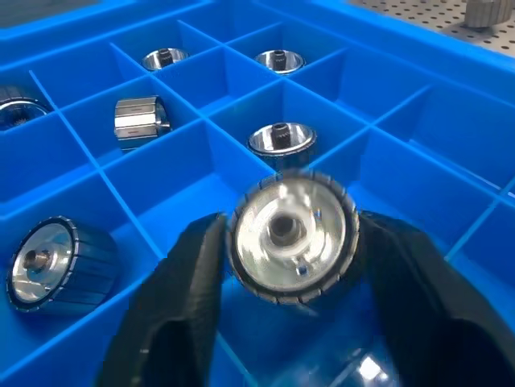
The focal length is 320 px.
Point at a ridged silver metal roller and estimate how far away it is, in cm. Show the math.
Position in the image: (63, 272)
Opposite edges: (14, 254), (110, 288)
Span in pixels = √((110 − 14)² + (288 − 254)²) = 102 px
Physical span ≈ 3.9 cm
Depth = focal length × physical span / span in pixels = 320 × 3.9 / 102 = 12.2 cm
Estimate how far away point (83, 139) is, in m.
0.170
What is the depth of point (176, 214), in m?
0.155
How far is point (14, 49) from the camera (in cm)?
17.7
